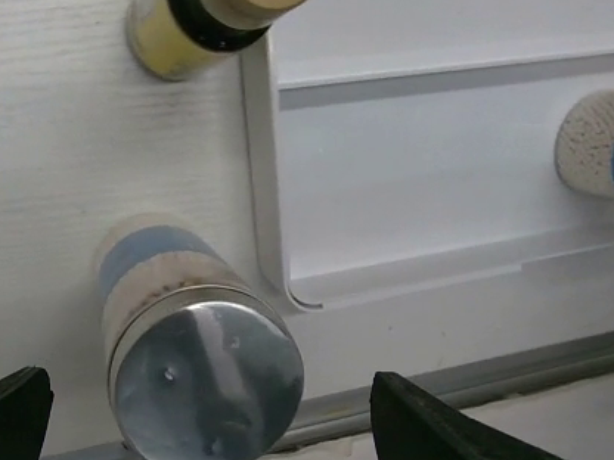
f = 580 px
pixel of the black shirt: Not in frame
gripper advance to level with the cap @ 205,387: 0.3 inches
